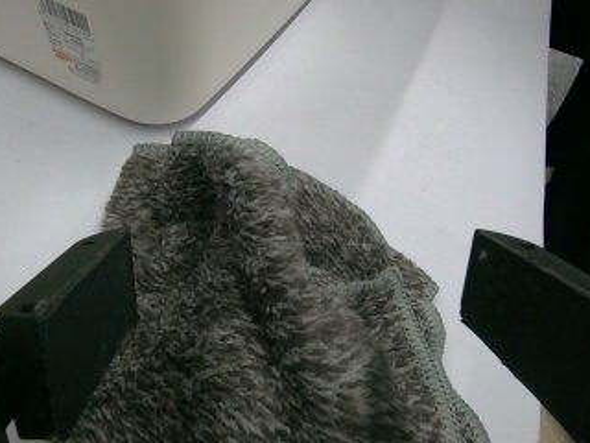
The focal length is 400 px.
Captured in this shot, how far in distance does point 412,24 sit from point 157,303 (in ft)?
0.939

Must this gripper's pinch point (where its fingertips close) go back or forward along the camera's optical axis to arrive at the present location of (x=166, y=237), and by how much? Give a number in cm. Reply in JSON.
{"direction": "forward", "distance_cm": 2.6}

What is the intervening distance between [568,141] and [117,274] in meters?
0.592

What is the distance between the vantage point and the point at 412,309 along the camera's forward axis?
144mm

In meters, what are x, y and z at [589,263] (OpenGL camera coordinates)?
(0.201, -0.029, -0.290)

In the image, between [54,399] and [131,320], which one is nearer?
[54,399]

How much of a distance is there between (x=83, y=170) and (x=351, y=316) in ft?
0.486

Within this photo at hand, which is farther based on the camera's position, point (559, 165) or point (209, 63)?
point (559, 165)

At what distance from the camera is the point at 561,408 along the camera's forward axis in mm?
75

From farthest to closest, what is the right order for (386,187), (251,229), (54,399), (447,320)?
(386,187)
(447,320)
(251,229)
(54,399)

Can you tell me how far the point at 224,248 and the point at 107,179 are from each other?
0.095 meters

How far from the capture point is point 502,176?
0.241 meters

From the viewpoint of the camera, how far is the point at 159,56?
0.528 ft

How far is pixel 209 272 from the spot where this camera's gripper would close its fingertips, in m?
0.029

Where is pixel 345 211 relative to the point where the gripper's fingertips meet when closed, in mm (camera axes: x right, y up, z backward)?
(21, 12, -60)

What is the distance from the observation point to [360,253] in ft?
0.569

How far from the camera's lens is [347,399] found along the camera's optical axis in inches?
3.82

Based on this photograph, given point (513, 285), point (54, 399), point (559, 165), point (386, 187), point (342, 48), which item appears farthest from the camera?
point (559, 165)

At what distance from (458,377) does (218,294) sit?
0.114 meters

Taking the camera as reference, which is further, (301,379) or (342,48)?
(342,48)

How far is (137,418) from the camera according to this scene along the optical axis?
10.2 centimetres

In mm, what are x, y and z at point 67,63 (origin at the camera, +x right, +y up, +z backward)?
(-107, 74, -178)

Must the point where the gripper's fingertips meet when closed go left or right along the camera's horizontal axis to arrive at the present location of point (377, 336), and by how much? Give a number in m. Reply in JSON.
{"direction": "right", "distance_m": 0.027}

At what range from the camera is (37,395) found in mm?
60

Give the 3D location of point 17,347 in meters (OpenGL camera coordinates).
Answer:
(-0.043, -0.019, -0.058)

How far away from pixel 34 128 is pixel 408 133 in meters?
0.207

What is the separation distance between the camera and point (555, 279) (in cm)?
7.7
